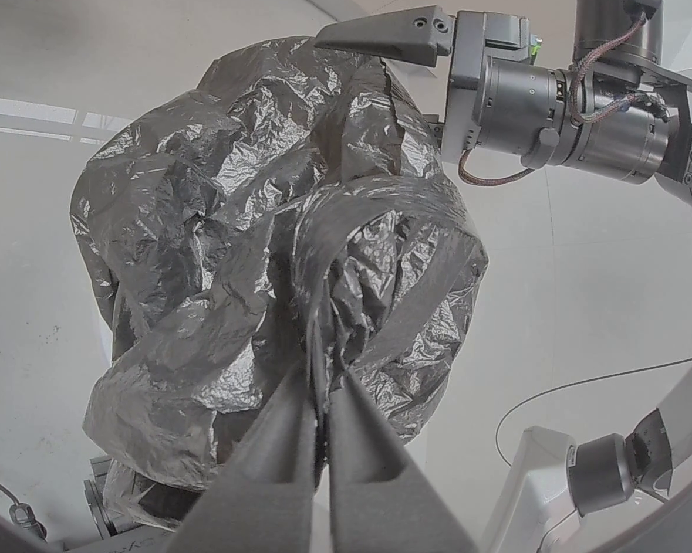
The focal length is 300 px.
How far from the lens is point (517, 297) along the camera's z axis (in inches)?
33.06

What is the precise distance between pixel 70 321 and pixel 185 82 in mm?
373

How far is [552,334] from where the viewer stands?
0.788 metres

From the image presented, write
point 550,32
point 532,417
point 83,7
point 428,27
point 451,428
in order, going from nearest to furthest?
1. point 428,27
2. point 83,7
3. point 550,32
4. point 532,417
5. point 451,428

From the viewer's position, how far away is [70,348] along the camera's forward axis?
278mm

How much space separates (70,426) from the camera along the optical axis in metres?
0.274

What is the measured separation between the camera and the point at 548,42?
630 millimetres

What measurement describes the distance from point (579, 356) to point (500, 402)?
277 mm

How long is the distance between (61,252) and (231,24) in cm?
47.5

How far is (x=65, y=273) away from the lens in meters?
0.271

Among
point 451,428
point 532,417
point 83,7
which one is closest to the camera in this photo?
point 83,7

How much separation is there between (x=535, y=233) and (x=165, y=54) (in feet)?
3.120

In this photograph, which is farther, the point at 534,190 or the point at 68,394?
the point at 534,190

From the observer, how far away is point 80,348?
0.288 m

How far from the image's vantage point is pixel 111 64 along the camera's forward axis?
0.879 ft

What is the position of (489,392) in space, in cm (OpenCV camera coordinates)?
(45.0, 37.6, 92.3)

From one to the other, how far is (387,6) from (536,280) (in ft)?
2.682

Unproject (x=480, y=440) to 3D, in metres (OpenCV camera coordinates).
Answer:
(0.449, 0.560, 0.950)

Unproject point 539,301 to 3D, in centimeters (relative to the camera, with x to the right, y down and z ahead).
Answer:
(54.6, 9.0, 80.4)

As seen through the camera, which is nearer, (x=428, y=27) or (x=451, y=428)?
(x=428, y=27)

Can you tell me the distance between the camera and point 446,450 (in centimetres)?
103.1

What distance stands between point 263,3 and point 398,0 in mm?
311

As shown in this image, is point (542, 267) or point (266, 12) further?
point (542, 267)
